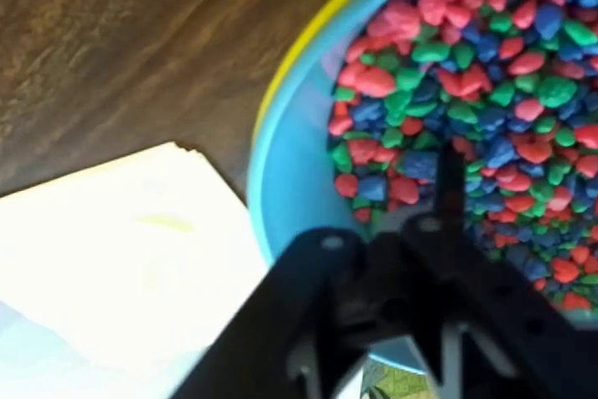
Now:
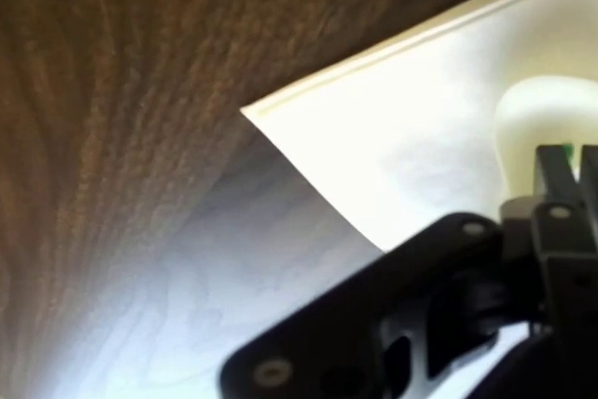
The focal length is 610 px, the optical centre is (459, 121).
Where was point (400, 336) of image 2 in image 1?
on the gripper
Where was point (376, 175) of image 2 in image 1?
[35, 276]
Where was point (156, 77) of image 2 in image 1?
out of view
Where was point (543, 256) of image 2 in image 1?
on the gripper
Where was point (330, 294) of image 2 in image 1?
on the gripper
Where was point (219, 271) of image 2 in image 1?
out of view
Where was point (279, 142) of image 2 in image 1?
out of view
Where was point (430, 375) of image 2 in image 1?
on the gripper
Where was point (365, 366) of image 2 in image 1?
on the gripper
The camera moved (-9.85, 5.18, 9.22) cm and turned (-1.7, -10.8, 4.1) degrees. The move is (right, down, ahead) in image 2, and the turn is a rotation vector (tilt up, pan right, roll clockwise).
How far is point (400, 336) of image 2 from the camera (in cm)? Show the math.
Match in image 1: it moves with the camera, so can't triangulate
Estimated depth ≈ 9.9 cm
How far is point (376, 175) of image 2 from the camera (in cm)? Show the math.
Match in image 1: (35, 276)
Lens distortion: small
Corrected for the turn = (35, 276) rotated by (1.7, 10.8, -4.1) degrees = (199, 265)
Parallax in x = 199 − 376 = -177 px
Pixels from centre = 199 − 459 = -260 px
Depth = (focal length × move right − pixels from centre × move ahead) ÷ parallax = (610 × (-9.85) − (-260) × 9.22) ÷ (-177) = (-6008.5 − (-2397.2)) ÷ (-177) = -3611.3 ÷ (-177) = 20.4 cm
